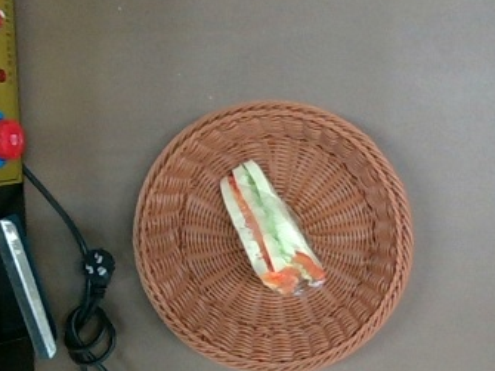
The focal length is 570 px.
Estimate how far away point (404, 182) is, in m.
0.637
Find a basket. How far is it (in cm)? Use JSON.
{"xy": [182, 303], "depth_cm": 63.6}
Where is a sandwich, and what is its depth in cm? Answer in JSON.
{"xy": [269, 226], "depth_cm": 55.5}
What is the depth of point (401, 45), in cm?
61.1
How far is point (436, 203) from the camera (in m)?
0.639
